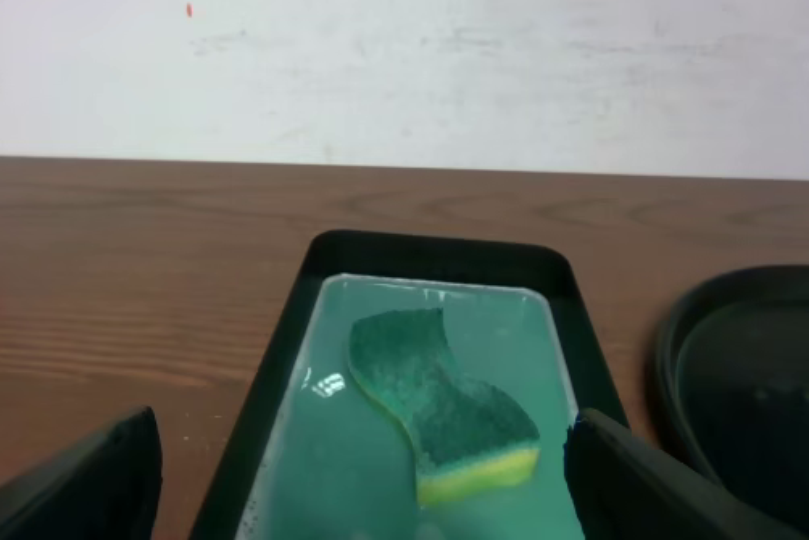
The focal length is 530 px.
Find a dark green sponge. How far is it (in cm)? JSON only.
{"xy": [474, 434], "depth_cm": 25.4}
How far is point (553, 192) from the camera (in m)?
0.565
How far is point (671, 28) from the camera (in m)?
0.521
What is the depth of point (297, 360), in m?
0.333
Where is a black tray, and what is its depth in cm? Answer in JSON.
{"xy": [348, 252], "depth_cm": 40.5}
